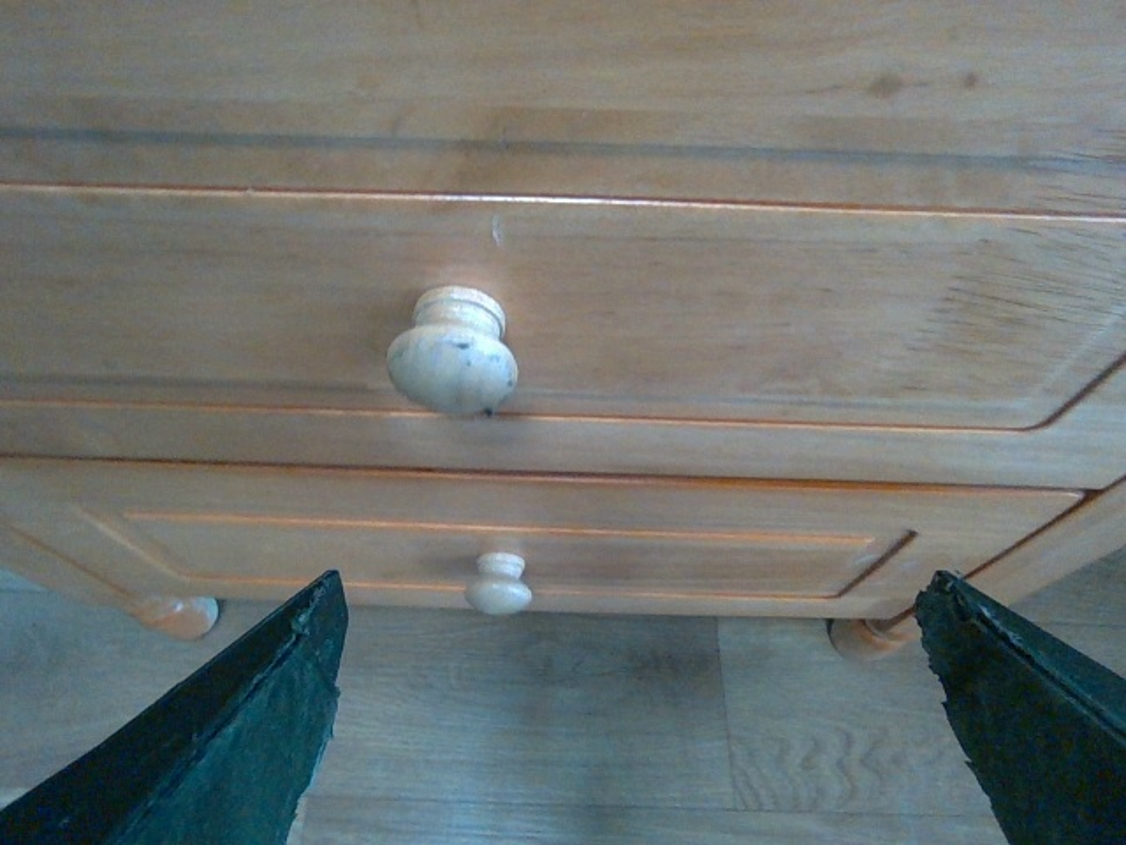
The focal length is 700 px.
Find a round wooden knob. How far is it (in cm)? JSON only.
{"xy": [451, 365], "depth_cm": 13.0}
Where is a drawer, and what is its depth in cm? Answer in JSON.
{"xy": [607, 544], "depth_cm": 25.3}
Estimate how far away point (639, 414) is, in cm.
17.6
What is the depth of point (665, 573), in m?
0.279
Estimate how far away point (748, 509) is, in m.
0.224
